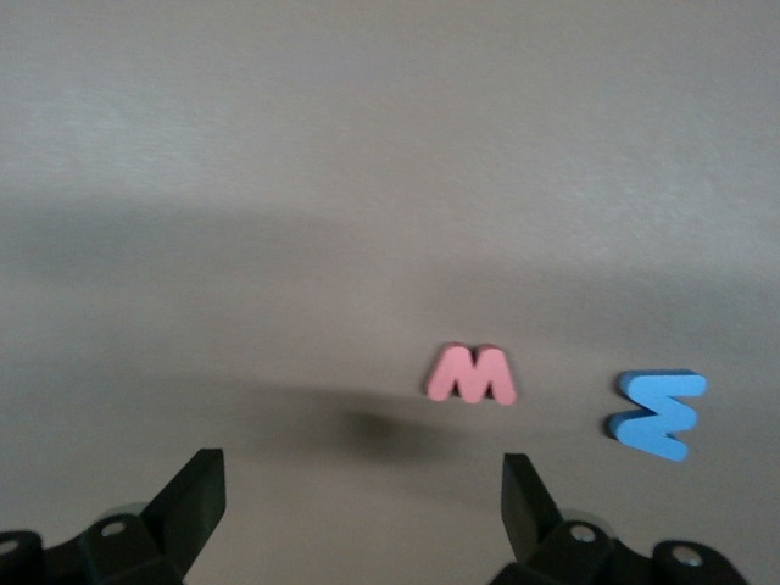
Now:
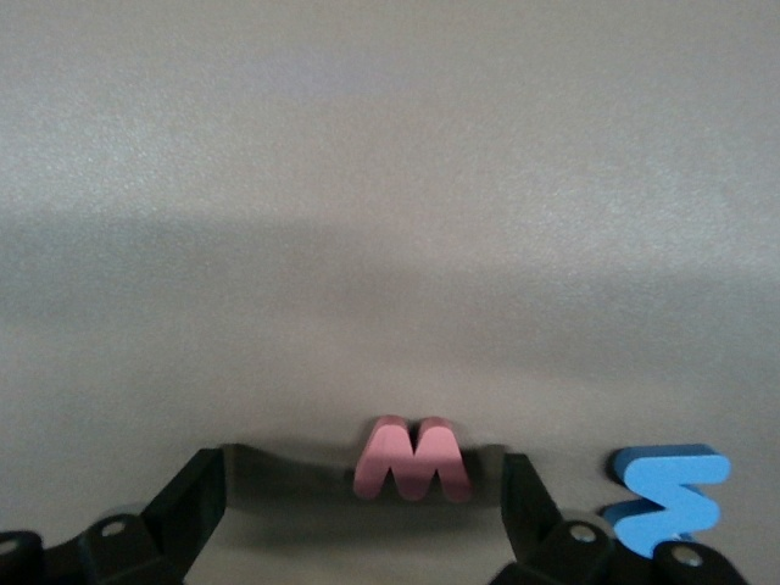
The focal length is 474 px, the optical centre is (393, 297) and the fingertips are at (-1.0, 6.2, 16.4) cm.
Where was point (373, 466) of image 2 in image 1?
[443, 377]
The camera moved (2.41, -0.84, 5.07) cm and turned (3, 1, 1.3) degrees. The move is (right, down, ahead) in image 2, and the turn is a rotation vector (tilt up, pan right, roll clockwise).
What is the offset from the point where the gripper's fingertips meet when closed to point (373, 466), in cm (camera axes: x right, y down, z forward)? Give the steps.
In image 1: (443, 377)
Lens distortion: small
Corrected for the turn = (443, 377) rotated by (-3, -1, -1.3) degrees = (437, 402)
Disparity in x = 437 − 373 = 64 px
Pixels from centre = 437 − 393 = 44 px
Depth = (focal length × move right − pixels from centre × move ahead) ÷ disparity = (474 × 2.41 − 44 × 5.07) ÷ 64 = (1142.34 − 223.08) ÷ 64 = 919.26 ÷ 64 = 14.4 cm
Right of the camera = (x − centre x) × depth ÷ focal length = (373 − 393) × 14.4 ÷ 474 = -0.6 cm
Down from the camera = (y − centre y) × depth ÷ focal length = (466 − 297) × 14.4 ÷ 474 = 5.1 cm
Offset = (right, down, depth) − fingertips = (-0.6, 5.1, 14.4) − (-1.0, 6.2, 16.4) = (0.4, -1.1, -2.0) cm
Between the fingers? maybe
